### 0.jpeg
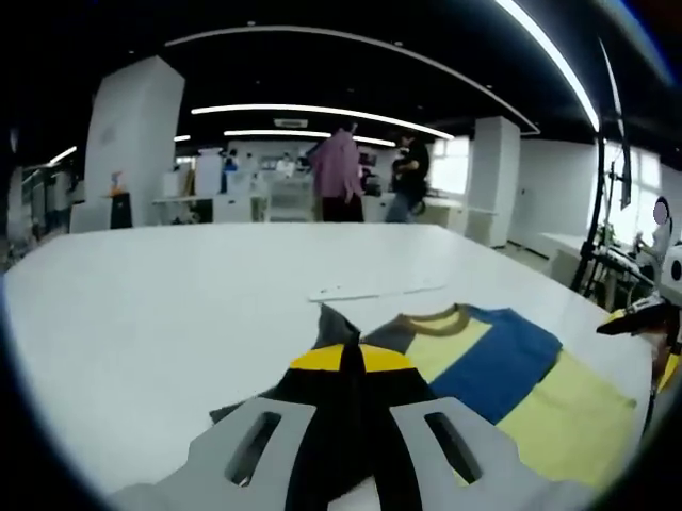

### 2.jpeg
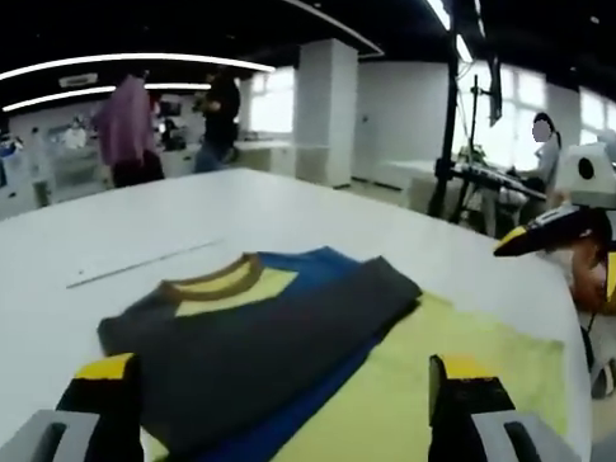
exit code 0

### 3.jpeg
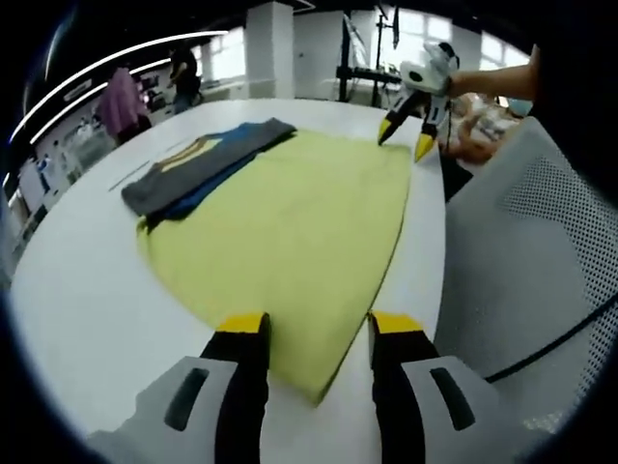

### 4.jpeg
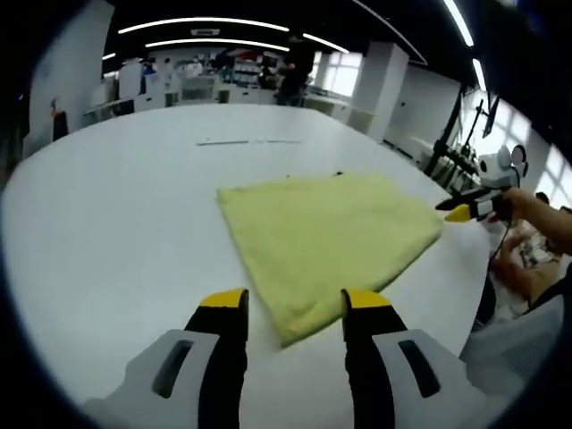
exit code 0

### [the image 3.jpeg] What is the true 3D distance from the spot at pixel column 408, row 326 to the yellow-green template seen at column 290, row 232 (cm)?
12.5 centimetres.

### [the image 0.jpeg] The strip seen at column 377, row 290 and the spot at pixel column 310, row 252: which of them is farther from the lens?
The spot at pixel column 310, row 252.

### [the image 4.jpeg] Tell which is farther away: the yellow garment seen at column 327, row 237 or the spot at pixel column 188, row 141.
The spot at pixel column 188, row 141.

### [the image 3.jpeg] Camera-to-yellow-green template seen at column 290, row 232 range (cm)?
18.0 centimetres.

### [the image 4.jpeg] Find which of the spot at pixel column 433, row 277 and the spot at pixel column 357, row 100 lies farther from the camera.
The spot at pixel column 357, row 100.

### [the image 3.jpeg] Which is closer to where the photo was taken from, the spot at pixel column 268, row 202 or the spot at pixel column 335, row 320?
The spot at pixel column 335, row 320.

